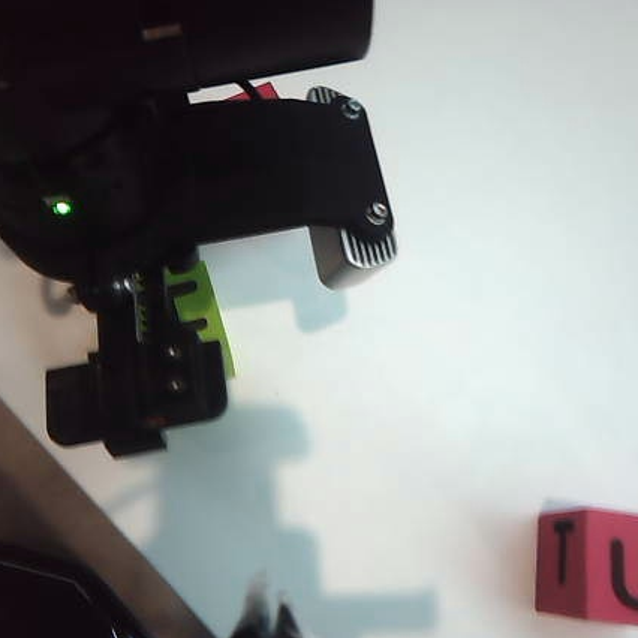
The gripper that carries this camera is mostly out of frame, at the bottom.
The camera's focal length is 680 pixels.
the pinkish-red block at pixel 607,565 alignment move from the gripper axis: right 5.1 in, down 6.3 in
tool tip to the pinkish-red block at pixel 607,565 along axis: 6.1 in
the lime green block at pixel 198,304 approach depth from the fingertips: 9.0 in
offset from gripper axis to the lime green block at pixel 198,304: left 2.4 in, down 2.7 in
